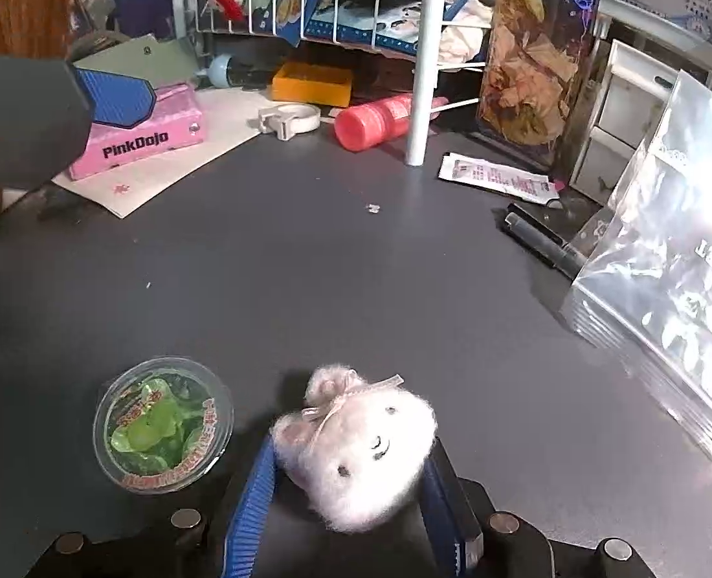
What's the camera's distance to the pink plush toy at <357, 447>?
Answer:
About 9.9cm.
What's the camera's distance to the desk at <309, 266>?
Answer:
About 18.8cm.
What's the camera's distance to the point at <349, 43>?
Answer:
About 25.6cm.
What's the camera's distance to the point at <237, 519>?
Answer:
About 7.3cm.
What's the camera's distance to the point at <625, 333>?
Answer:
About 15.2cm.
What's the camera's distance to the point at <219, 329>?
Answer:
About 15.9cm.
